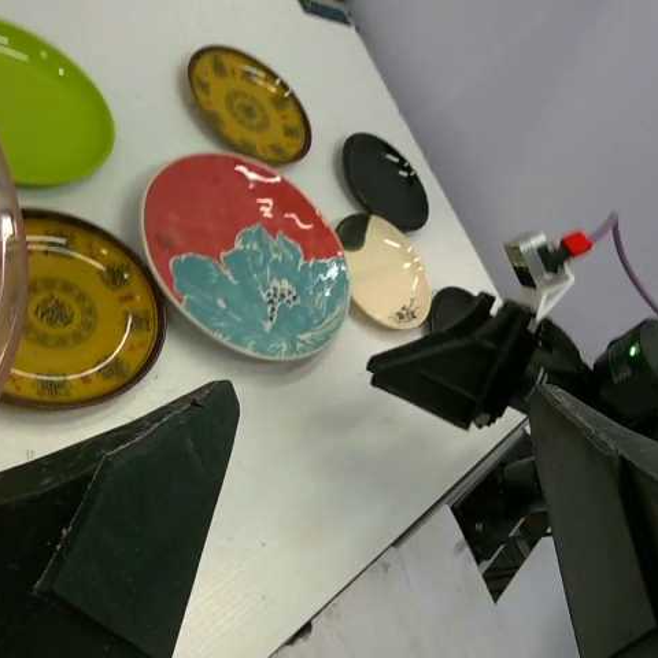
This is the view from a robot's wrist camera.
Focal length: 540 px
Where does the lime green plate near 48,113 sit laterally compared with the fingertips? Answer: Left 27.9 cm
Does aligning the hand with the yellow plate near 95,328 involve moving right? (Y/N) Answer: N
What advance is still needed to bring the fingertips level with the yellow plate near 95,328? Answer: Approximately 16.8 cm
